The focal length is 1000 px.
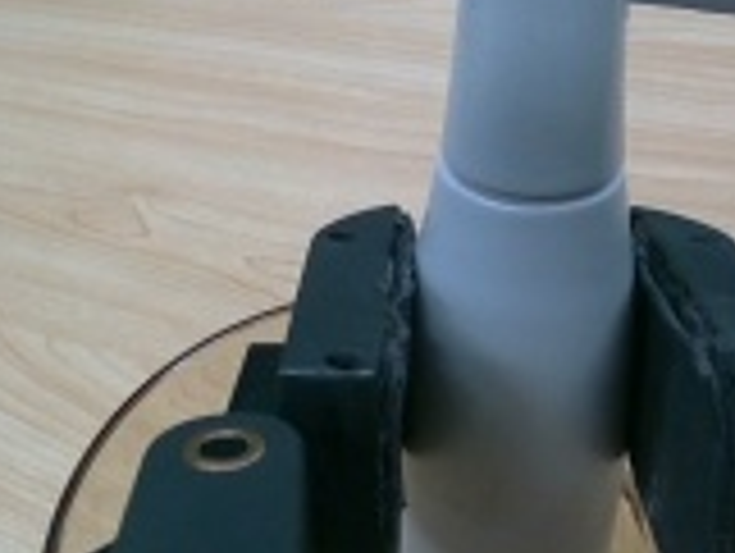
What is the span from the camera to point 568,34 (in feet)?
0.261

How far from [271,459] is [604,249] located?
1.43 inches

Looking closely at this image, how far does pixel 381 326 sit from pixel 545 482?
0.025 meters

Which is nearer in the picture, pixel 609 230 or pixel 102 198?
pixel 609 230

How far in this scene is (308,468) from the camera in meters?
0.072

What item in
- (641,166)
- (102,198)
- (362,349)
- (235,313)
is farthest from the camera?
(102,198)

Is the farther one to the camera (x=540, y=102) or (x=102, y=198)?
(x=102, y=198)

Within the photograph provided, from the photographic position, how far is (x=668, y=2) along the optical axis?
1455mm

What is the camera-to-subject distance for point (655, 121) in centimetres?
34.0

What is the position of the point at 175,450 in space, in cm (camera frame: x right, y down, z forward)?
(-1.3, 1.2, 7.2)

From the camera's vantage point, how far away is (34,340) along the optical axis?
0.976 ft

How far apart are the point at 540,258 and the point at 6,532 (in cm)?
20.3

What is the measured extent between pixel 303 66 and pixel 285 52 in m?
0.015

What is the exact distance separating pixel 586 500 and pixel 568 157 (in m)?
0.035

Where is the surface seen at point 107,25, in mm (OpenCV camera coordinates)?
(-114, -111, 439)

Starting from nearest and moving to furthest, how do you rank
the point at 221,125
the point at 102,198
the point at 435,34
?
the point at 102,198, the point at 221,125, the point at 435,34

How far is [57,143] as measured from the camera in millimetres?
374

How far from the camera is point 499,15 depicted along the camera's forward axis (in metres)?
0.080

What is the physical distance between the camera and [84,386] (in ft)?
0.925

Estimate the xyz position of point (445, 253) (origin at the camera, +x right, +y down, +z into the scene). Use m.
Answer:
(0.007, -0.002, 0.090)

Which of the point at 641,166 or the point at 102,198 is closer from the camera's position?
the point at 641,166

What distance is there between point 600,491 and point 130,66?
0.351 m

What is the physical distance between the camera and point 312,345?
80 mm
